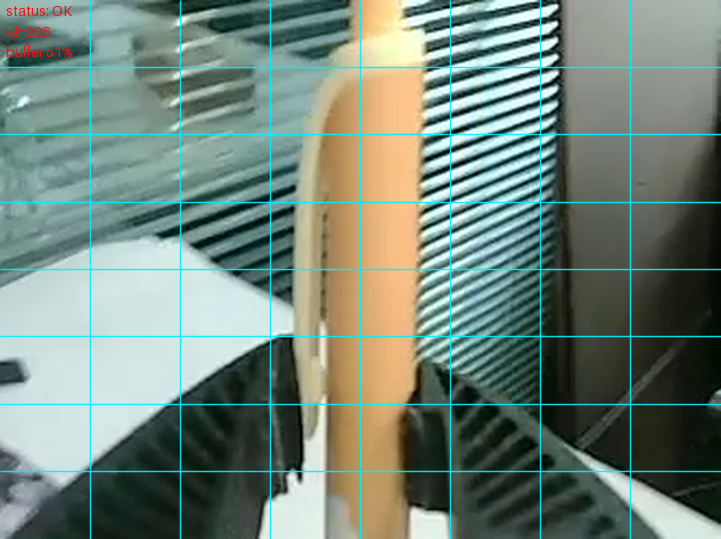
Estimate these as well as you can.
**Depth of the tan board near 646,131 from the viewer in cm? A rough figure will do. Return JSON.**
{"answer_cm": 151}

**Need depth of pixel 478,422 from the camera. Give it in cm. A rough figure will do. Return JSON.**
{"answer_cm": 12}

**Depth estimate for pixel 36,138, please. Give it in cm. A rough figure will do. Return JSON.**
{"answer_cm": 78}

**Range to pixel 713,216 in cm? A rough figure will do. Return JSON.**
{"answer_cm": 186}

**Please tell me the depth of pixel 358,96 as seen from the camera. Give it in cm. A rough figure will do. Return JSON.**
{"answer_cm": 12}

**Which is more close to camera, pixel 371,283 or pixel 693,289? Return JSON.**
{"answer": "pixel 371,283"}

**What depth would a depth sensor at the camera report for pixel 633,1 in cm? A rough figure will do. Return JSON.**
{"answer_cm": 135}

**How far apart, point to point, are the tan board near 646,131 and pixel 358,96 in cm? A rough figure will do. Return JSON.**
{"answer_cm": 147}

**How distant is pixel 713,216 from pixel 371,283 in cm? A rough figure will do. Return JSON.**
{"answer_cm": 187}

